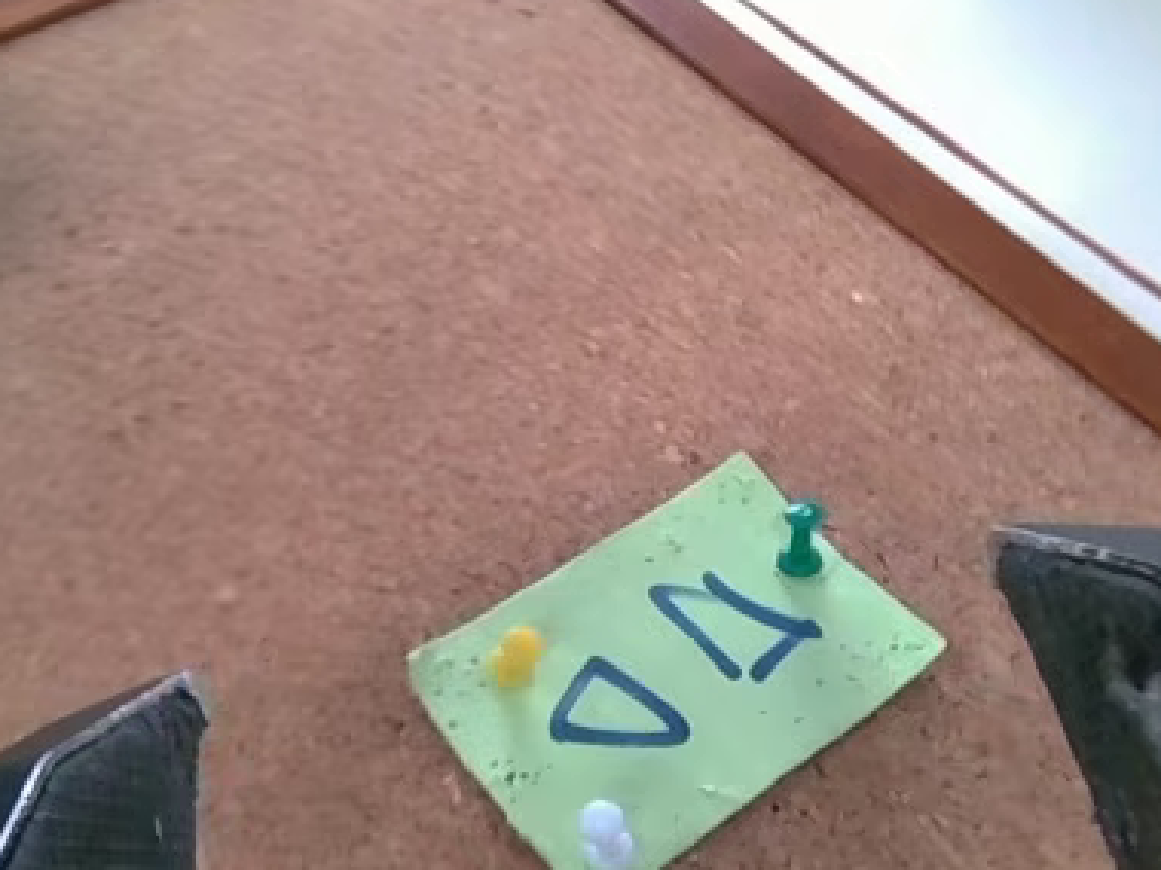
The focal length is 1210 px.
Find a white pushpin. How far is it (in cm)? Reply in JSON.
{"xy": [609, 850], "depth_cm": 18.9}
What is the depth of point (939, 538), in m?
0.22
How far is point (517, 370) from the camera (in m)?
0.24
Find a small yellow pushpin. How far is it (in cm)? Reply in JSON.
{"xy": [514, 657], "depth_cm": 20.5}
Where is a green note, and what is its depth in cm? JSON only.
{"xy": [698, 673], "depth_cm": 20.6}
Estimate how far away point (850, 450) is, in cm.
23.3
